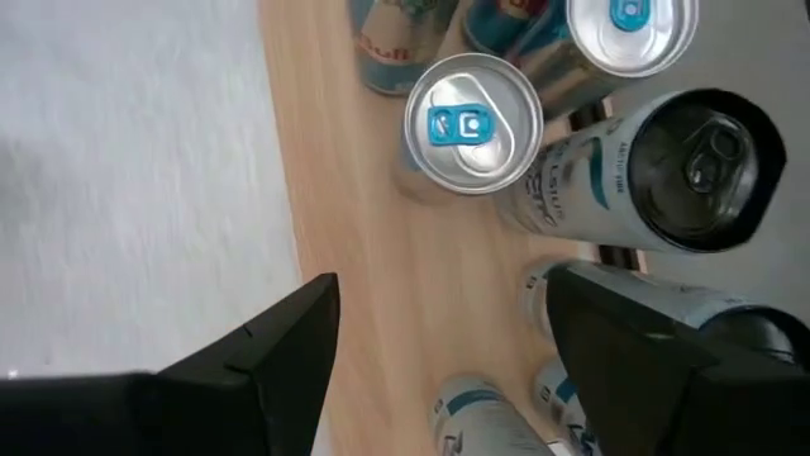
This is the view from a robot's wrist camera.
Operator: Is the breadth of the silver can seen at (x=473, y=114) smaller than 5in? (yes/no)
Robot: Yes
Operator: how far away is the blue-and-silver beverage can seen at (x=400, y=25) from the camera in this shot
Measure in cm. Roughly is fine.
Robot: 18
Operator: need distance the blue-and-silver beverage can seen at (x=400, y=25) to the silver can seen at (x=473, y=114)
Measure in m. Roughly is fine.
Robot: 0.06
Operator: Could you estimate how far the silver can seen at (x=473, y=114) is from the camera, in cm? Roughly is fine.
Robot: 15
